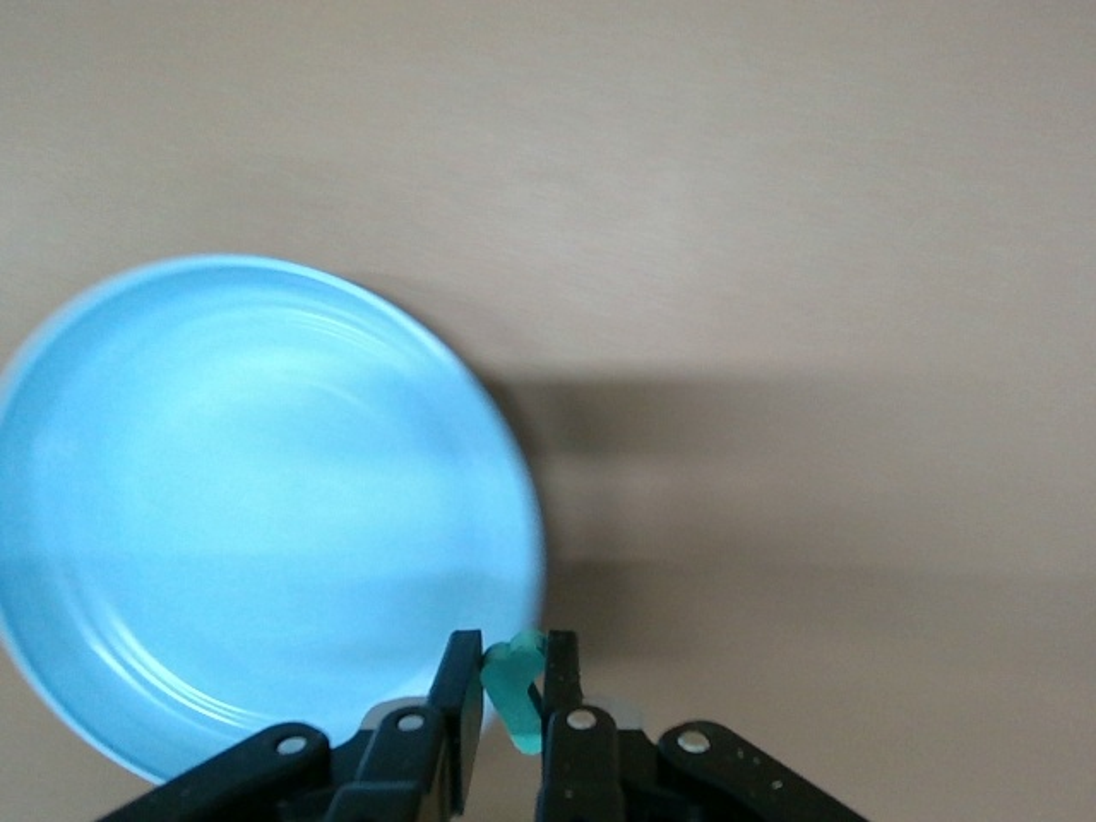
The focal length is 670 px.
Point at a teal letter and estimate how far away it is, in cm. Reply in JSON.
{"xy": [518, 687], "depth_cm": 14.6}
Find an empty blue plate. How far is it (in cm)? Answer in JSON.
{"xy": [206, 514], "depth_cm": 24.4}
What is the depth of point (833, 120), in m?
0.212
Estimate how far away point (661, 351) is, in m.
0.228
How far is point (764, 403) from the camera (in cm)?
22.8
